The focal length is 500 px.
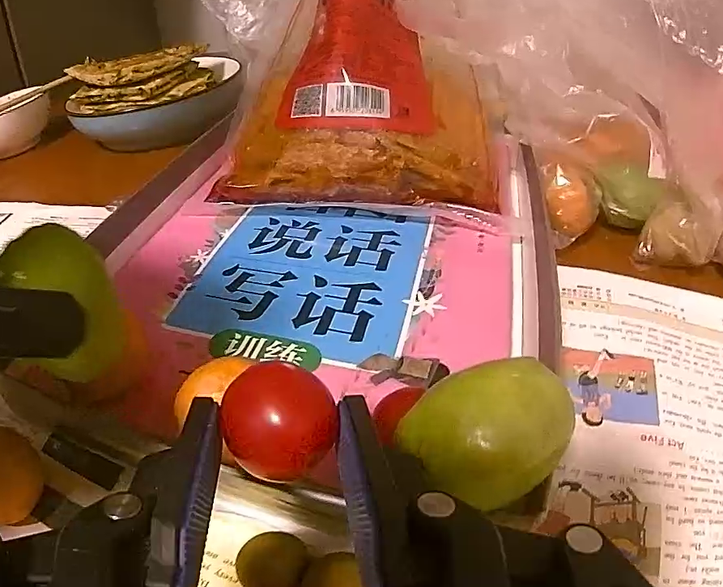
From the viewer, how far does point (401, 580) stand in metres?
0.069

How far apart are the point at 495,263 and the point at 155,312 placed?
17.8 cm

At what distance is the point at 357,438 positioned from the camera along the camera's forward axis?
0.101 metres

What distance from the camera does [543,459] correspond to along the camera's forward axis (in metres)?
0.115

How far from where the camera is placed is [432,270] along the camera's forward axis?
0.254 metres

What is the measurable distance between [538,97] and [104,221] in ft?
0.858

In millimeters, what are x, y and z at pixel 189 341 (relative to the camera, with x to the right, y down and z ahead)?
(-78, 22, 216)

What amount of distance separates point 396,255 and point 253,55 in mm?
296

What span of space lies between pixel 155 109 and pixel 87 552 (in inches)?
15.32

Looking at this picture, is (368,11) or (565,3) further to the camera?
(368,11)

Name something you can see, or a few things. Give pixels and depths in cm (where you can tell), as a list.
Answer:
- pale green fruit [486, 433]: 11.7 cm
- newspaper [716, 445]
- red snack bag [360, 122]: 27.5 cm

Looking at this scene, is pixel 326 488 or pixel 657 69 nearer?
pixel 326 488

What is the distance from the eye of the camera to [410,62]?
0.294 meters

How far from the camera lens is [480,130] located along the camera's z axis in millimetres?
296

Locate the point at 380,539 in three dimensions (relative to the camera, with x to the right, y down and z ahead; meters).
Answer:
(0.004, 0.041, 0.076)

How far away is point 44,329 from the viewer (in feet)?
0.350

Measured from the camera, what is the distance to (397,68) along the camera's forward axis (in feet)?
0.944

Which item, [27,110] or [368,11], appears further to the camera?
[27,110]
